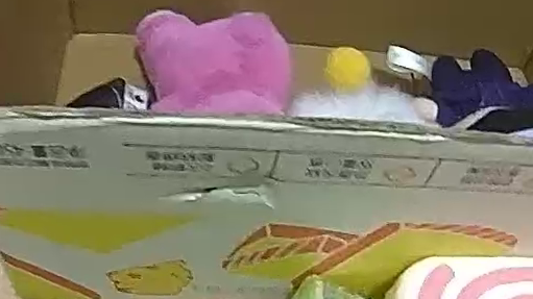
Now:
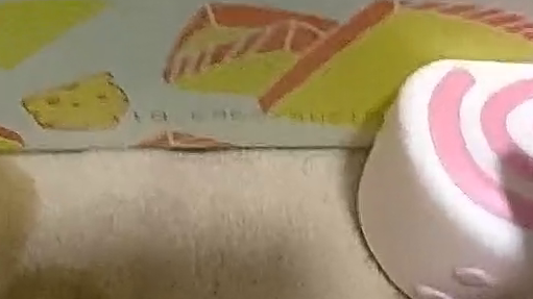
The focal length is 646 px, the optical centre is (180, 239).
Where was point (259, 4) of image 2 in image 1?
[303, 225]
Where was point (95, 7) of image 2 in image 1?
[184, 221]
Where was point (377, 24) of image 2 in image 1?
[386, 237]
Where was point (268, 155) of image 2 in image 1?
out of view
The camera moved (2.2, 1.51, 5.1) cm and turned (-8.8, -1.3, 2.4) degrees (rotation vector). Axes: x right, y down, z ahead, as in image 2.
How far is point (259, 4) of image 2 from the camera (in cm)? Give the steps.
Match in image 1: (303, 225)
Lens distortion: too large to triangulate
Depth ≈ 12.5 cm
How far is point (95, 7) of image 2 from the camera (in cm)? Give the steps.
Match in image 1: (184, 221)
Lens distortion: too large to triangulate
Depth ≈ 12.6 cm
